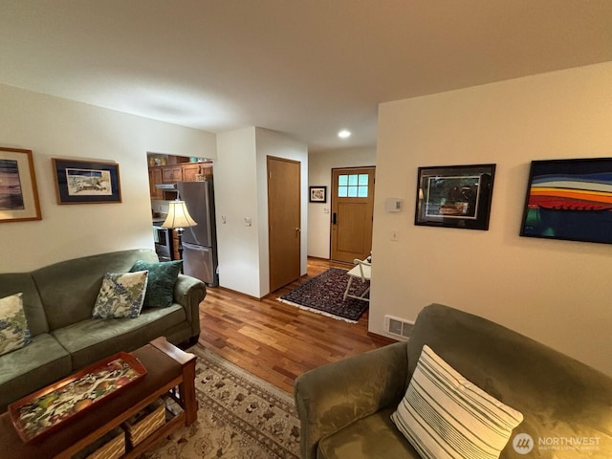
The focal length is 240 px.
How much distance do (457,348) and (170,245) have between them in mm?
4167

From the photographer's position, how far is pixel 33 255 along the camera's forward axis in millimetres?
2070

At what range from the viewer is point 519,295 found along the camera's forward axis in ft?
6.18

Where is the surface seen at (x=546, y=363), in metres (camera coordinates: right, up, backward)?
(0.97, -0.54, -0.97)

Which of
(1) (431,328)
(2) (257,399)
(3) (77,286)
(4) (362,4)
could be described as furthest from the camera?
(3) (77,286)

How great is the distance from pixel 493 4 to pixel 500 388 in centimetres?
164

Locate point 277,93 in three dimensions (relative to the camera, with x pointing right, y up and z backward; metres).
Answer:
(-0.24, 1.14, -2.02)

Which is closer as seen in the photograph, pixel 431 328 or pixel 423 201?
pixel 431 328

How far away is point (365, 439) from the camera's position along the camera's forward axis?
107 cm

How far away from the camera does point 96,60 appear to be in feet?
5.03

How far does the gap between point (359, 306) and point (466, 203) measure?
1853mm

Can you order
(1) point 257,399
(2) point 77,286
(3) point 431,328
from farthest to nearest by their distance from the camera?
1. (2) point 77,286
2. (1) point 257,399
3. (3) point 431,328

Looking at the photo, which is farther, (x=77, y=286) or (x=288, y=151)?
(x=288, y=151)

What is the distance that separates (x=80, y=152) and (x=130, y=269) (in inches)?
47.3

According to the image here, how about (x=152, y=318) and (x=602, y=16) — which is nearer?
(x=602, y=16)

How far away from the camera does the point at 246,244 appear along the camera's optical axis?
3408mm

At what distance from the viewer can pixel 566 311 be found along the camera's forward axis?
1.75 m

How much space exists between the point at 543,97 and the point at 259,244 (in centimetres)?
303

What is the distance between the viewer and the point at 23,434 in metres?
1.07

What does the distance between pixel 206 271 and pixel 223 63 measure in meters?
3.09

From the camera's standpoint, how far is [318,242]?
5.49 metres

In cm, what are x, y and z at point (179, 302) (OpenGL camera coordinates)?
(-124, -71, -235)

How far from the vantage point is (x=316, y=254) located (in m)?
5.59
